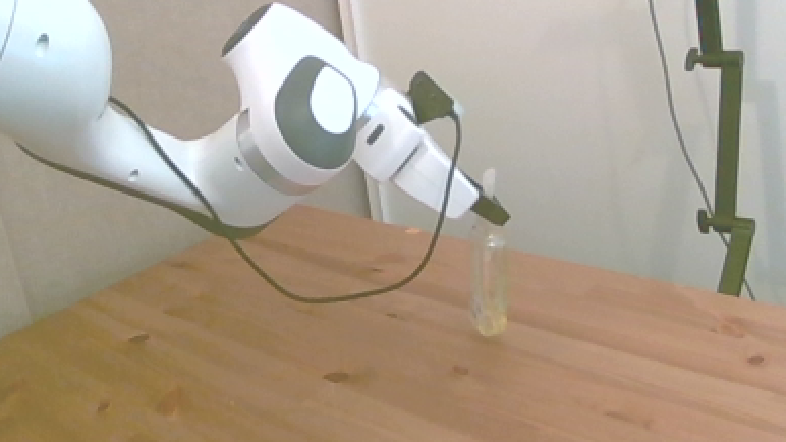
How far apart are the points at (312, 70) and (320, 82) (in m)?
0.012
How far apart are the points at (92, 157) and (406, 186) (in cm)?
27.4
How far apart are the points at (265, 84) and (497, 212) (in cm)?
31.7
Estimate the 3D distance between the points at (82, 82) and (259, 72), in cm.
18.6
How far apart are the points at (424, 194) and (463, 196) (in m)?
0.037
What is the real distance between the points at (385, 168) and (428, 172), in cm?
3.9
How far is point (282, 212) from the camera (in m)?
0.716
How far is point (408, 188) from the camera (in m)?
0.739
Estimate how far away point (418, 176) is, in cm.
73.7
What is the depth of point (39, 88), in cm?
50.9
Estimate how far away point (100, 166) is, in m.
0.614
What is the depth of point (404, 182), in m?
0.739
